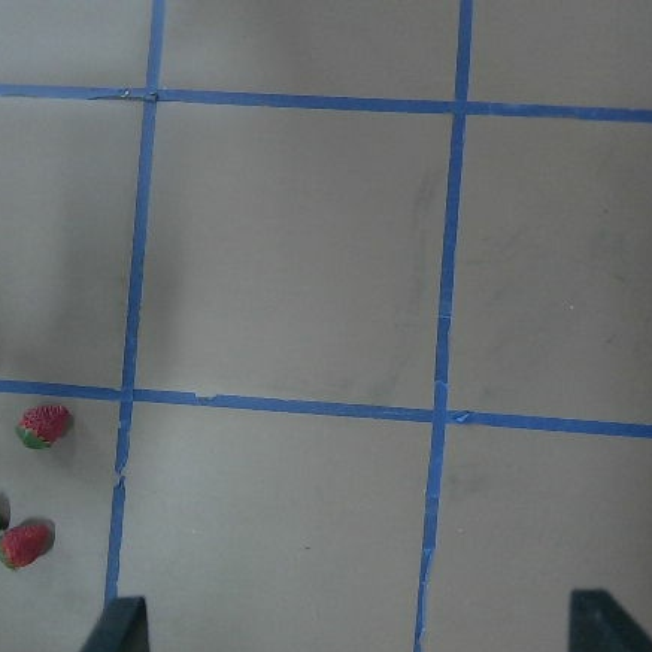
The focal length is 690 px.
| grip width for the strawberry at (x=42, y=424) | 0.037 metres. |
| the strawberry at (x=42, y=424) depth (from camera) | 0.521 metres. |
